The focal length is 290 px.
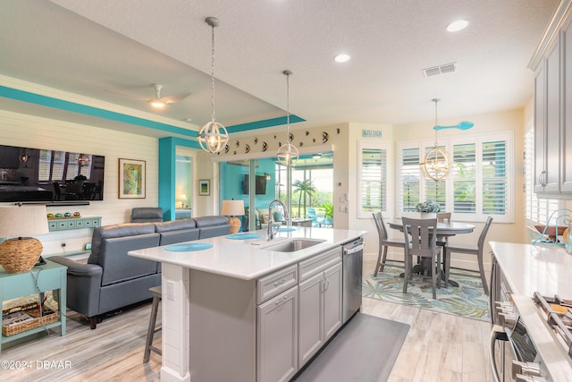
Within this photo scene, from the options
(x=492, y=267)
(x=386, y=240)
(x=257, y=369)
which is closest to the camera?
(x=257, y=369)

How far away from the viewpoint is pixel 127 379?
2.15 meters

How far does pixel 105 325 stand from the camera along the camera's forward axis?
303 centimetres

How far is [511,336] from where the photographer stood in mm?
1189

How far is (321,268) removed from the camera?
2.44 metres

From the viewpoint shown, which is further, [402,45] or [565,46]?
[402,45]

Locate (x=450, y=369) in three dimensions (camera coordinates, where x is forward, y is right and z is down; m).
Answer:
(2.30, 1.32, 1.43)

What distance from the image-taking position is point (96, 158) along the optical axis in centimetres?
586

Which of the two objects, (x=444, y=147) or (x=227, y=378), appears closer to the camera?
(x=227, y=378)

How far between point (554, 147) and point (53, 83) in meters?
6.19

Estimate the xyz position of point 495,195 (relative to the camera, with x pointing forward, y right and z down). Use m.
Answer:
(5.11, 3.74, 0.08)

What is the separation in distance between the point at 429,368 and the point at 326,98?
364cm

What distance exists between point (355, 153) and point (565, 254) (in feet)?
13.2

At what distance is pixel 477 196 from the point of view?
5.25 metres

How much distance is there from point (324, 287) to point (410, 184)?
4209 millimetres

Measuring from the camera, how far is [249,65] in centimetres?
332

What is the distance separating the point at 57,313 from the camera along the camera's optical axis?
2812 mm

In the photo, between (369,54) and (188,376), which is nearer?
(188,376)

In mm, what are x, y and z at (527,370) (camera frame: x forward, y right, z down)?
(857, 724, 538)

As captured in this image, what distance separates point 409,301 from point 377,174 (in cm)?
289

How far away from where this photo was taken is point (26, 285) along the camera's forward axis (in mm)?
2619

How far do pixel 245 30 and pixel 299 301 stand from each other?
93.4 inches

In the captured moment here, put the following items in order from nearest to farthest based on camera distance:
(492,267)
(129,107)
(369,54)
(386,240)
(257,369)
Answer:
(257,369) < (492,267) < (369,54) < (386,240) < (129,107)
